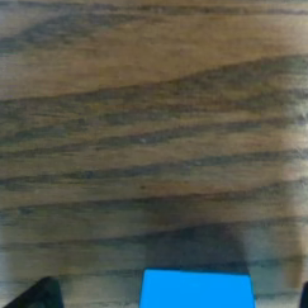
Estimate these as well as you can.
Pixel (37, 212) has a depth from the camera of 0.09 metres.
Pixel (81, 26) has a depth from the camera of 0.08 metres.
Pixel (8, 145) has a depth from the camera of 0.09 metres.
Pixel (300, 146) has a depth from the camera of 0.08 metres.
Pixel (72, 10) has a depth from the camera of 0.07 metres.
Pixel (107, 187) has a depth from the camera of 0.09 metres.
